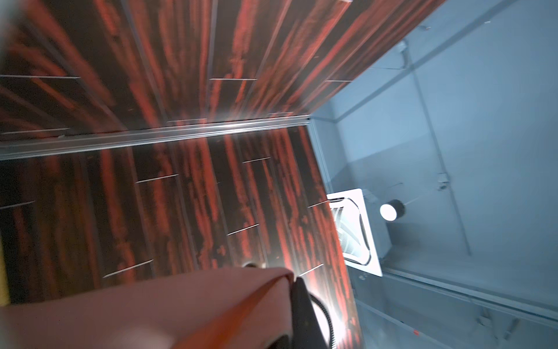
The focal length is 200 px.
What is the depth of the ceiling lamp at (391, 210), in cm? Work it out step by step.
Actual size ~ 22.6 cm
Opposite edges: (382, 215), (404, 204)
Size in the image = sqrt((404 - 382)**2 + (215 - 204)**2) = 25 px
Depth = focal length * actual size / size in the image = 200 * 22.6 / 25 = 180.8 cm
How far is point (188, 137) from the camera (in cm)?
68.2
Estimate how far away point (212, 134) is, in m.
0.718
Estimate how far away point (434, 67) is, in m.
2.128
